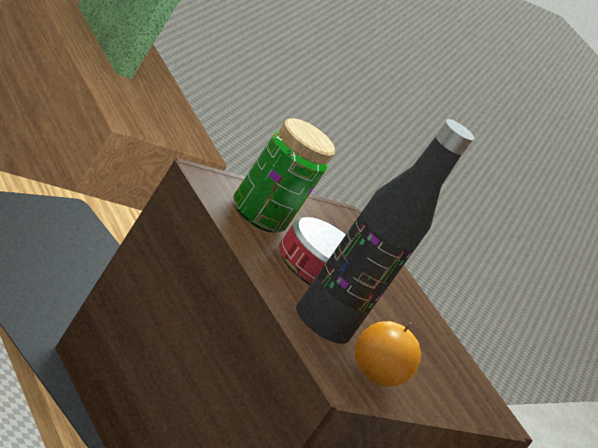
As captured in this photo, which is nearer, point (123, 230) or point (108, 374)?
point (108, 374)

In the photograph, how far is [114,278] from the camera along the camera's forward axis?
1814 millimetres

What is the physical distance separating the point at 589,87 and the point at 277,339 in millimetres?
5901

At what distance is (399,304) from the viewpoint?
179.2cm

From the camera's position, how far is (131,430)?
1.743 metres

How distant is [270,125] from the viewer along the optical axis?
4.953 m

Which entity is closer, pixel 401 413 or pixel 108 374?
pixel 401 413

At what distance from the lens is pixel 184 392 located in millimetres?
1691

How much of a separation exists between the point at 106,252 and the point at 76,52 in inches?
61.57

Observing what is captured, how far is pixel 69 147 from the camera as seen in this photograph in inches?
138.24

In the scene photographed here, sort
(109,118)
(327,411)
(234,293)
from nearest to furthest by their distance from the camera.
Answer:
(327,411), (234,293), (109,118)

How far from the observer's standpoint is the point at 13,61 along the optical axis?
378.1 centimetres

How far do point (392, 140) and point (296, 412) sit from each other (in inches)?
153.32

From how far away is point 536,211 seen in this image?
18.503 ft

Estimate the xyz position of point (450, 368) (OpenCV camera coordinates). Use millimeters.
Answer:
(149, 142, 1736)

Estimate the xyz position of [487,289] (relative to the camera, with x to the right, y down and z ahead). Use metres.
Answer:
(0.517, 0.181, 4.852)

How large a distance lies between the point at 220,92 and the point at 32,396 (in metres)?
3.186

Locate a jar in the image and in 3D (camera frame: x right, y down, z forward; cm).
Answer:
(283, 175), at (-1.5, -4.7, 172.2)
